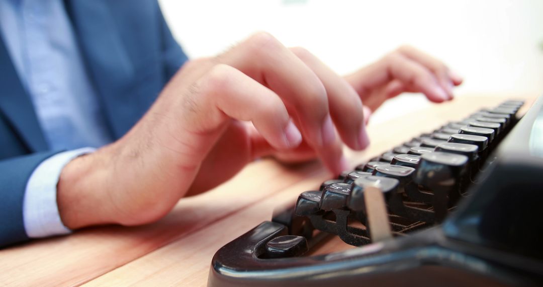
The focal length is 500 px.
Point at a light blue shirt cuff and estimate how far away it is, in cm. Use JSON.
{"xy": [47, 196], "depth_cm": 32.9}
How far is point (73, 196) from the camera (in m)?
0.338
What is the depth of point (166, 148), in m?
0.303
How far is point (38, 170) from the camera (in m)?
0.337
